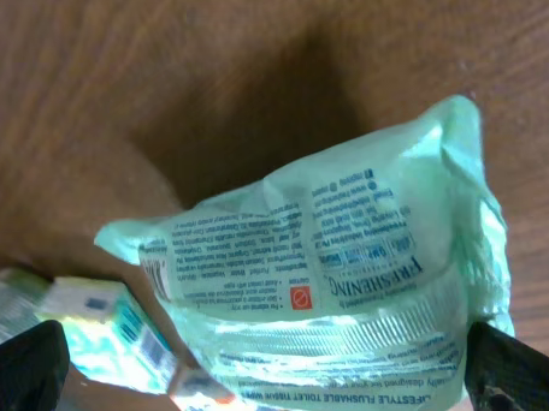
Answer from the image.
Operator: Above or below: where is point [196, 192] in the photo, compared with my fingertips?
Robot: above
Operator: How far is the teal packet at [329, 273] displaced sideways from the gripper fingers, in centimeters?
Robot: right by 1.6
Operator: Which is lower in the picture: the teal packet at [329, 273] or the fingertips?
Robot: the fingertips
